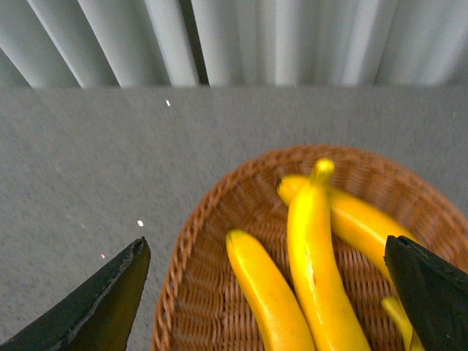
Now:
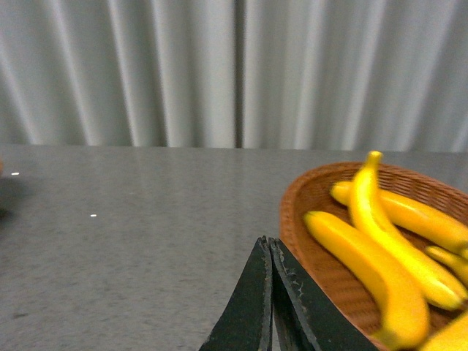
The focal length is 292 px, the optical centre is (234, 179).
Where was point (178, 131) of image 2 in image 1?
[125, 65]
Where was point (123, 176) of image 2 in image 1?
[55, 141]
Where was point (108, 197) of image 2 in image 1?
[30, 176]
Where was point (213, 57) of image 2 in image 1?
out of view
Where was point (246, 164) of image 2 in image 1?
[202, 117]
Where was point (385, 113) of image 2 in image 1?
[415, 26]
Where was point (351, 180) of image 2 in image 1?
[311, 170]
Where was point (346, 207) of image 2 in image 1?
hidden
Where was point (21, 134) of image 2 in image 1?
out of view
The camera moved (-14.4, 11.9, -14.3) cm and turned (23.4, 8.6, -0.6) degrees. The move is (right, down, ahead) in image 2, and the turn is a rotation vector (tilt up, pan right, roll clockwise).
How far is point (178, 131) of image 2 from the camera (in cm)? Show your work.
Match in image 1: (125, 65)
Lens distortion: small
Without the rotation = (125, 65) rotated by (-23.4, -8.6, 0.6) degrees = (82, 185)
Disparity in x = 82 - 178 = -96 px
Pixels from centre = 82 - 234 = -152 px
Depth = (focal length * move right - pixels from centre * move ahead) / disparity = (292 * (-14.4) - (-152) * (-14.3)) / (-96) = (-4204.8 - 2173.6) / (-96) = -6378.4 / (-96) = 66.4 cm
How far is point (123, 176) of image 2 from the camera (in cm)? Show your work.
Match in image 1: (55, 141)
Lens distortion: small
Without the rotation = (55, 141) rotated by (-23.4, -8.6, 0.6) degrees = (-20, 263)
Disparity in x = -20 - 123 = -143 px
Pixels from centre = -20 - 234 = -254 px
Depth = (focal length * move right - pixels from centre * move ahead) / disparity = (292 * (-14.4) - (-254) * (-14.3)) / (-143) = (-4204.8 - 3632.2) / (-143) = -7837 / (-143) = 54.8 cm
